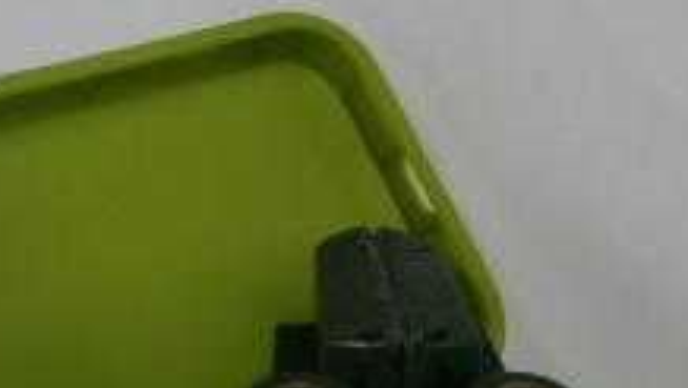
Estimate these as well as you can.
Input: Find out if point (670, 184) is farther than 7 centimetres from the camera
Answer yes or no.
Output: yes
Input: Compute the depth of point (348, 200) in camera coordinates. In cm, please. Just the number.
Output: 12.8
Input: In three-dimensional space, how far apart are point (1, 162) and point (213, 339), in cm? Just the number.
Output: 4.7
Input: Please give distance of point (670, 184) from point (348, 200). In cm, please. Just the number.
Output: 7.2
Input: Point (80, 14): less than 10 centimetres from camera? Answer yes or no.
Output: no
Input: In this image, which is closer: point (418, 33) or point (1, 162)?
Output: point (1, 162)
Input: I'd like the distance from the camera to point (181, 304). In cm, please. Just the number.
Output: 11.1
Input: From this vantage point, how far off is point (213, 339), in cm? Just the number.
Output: 11.0
